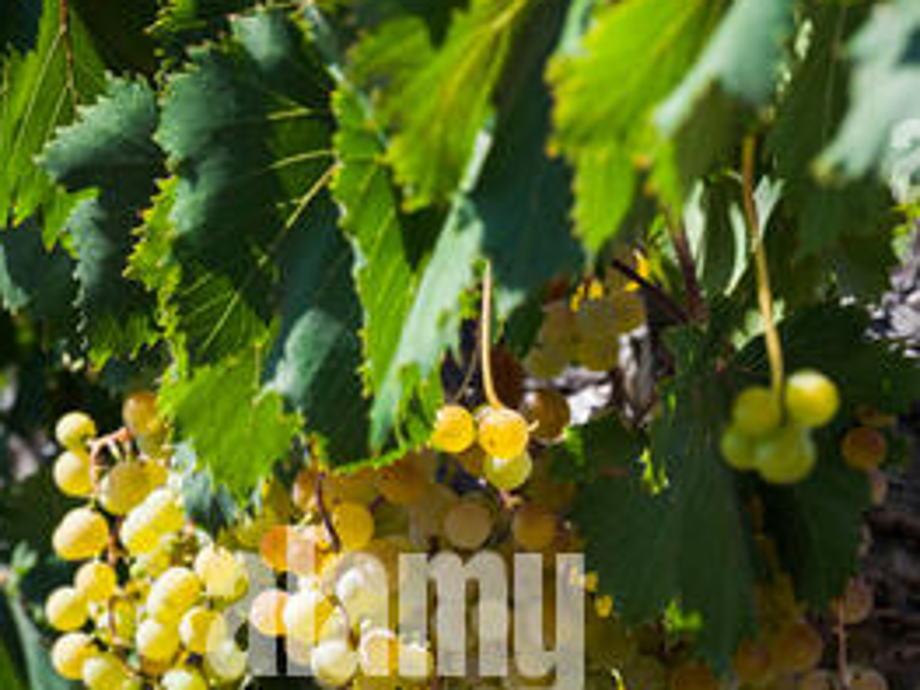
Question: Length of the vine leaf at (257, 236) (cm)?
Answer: It's 13.7 cm long.

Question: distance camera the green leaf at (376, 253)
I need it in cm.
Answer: Roughly 86.4 cm.

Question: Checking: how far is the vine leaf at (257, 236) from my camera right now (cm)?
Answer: Estimated at 91.3 cm.

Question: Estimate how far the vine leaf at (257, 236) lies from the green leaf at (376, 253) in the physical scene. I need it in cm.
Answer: ~6.3 cm

